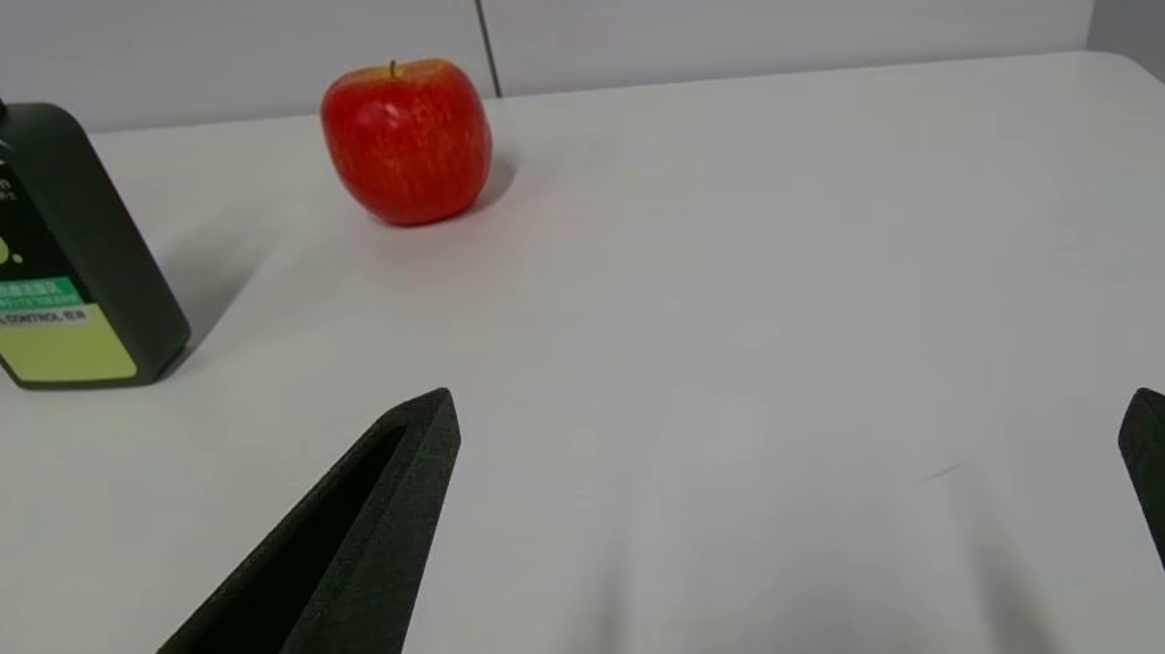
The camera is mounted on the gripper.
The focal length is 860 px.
Question: The red apple would fall on which page of a book spread, left or right, if the image is printed mirrored?
Answer: right

Question: If the red apple were pushed sideways toward the image's nearest edge, would it go left or right?
Answer: left

